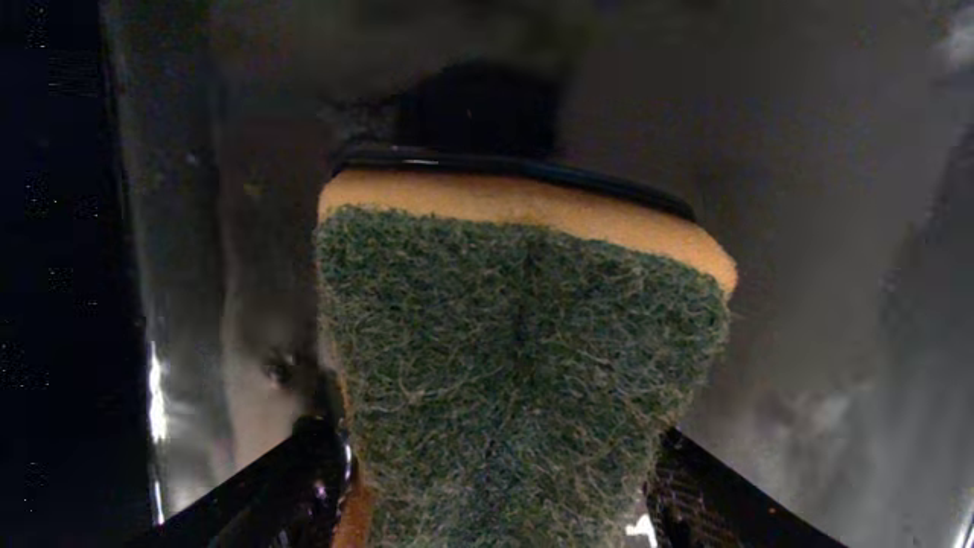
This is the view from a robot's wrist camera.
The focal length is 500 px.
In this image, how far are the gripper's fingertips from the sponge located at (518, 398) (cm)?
It's 2 cm.
